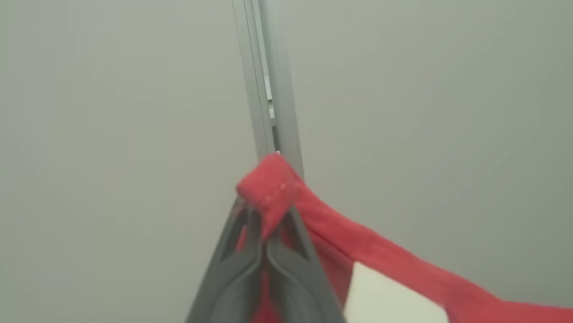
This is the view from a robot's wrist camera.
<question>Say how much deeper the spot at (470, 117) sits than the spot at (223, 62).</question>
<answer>4.1 in</answer>
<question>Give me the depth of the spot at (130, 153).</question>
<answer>22.6 in</answer>
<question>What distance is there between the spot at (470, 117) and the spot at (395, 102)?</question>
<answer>5.7 in</answer>
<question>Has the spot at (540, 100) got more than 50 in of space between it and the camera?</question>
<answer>No</answer>
